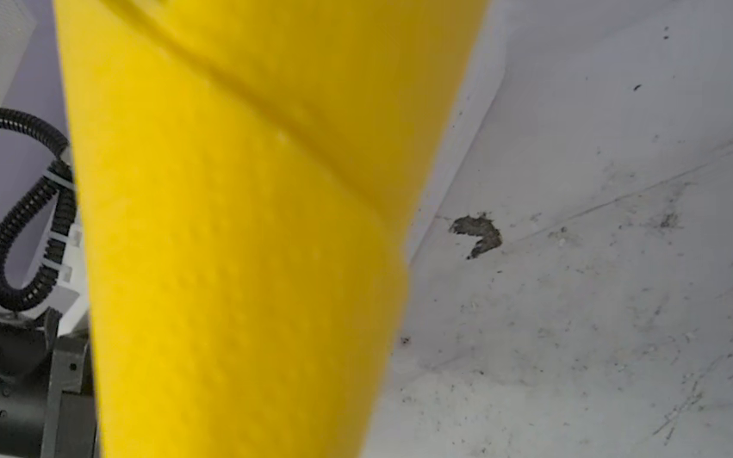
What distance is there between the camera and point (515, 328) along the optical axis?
34.4cm

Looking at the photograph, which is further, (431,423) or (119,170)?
(431,423)

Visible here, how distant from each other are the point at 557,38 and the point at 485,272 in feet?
0.48

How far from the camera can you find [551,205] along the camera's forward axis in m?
0.37

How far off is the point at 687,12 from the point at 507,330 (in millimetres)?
184

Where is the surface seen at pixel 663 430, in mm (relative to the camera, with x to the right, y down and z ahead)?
(125, 86, 296)

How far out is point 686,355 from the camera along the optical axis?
307mm

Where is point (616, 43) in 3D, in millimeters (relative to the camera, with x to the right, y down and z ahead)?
(130, -94, 396)

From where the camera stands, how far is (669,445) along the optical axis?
292 millimetres

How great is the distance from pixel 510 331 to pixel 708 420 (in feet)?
0.29

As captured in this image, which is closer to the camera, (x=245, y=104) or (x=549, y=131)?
(x=245, y=104)

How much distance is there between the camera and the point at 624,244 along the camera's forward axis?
1.119 feet

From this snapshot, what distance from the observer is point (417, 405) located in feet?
1.14

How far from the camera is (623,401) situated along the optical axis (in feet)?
1.01

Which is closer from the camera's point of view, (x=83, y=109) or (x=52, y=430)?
(x=83, y=109)

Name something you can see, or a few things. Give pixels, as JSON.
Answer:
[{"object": "paper napkin", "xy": [240, 306]}]

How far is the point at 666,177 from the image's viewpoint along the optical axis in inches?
13.72

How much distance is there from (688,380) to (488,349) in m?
0.09
